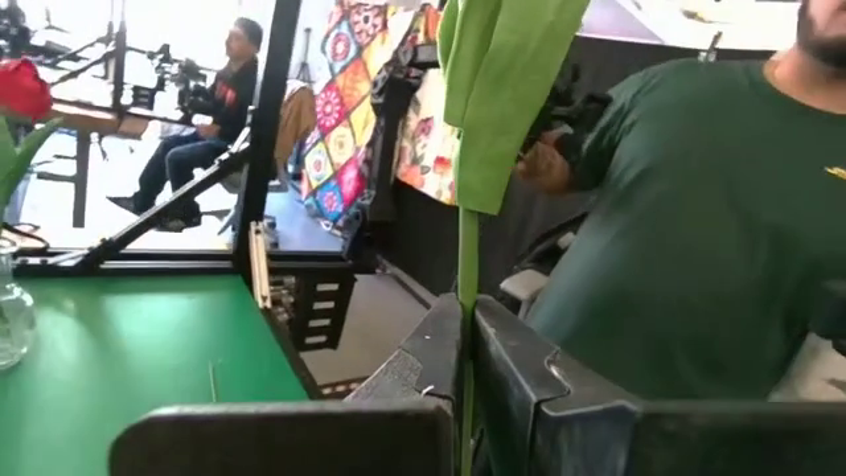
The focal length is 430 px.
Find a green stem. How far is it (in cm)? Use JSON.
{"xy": [468, 217], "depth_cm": 10.3}
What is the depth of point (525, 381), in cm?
6.3
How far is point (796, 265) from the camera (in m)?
0.41
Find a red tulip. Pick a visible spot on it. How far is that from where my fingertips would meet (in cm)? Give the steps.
Where the fingertips would meet: at (467, 317), depth ≈ 11.0 cm
Red tulip: at (24, 90), depth ≈ 33.1 cm
Forward = object depth - fingertip depth = 33.1 - 11.0 = 22.1 cm
Right of the fingertips ≈ -32.4 cm
Down from the fingertips ≈ -13.7 cm
Straight-line distance = √(forward² + right² + down²) = √(22.1² + (-32.4)² + (-13.7)²) = 41.5 cm
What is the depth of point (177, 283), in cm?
68.2
